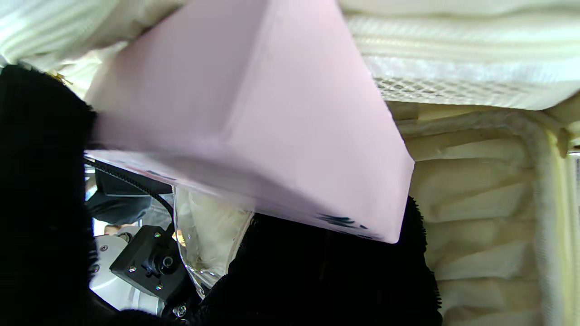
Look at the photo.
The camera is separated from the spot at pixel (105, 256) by 19.8 centimetres.
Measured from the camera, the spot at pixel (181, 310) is 18.2 centimetres away.
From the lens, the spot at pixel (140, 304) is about 18.2 centimetres away.
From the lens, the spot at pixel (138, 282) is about 16.7 centimetres away.
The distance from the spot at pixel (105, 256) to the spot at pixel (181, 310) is 7.8 centimetres.
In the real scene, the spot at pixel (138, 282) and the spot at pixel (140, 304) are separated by 2.9 centimetres, point to point.
